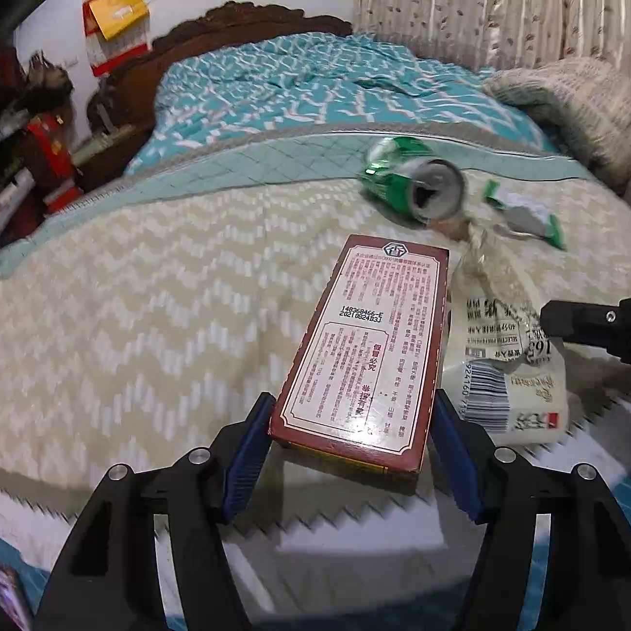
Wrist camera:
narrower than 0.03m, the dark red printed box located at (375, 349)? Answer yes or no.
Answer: no
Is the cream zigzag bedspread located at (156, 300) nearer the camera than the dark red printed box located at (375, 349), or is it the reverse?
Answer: Looks like the dark red printed box.
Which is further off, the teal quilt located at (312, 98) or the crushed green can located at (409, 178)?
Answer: I'd go with the teal quilt.
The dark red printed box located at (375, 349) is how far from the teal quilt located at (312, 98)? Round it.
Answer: Around 0.78m, point to point.
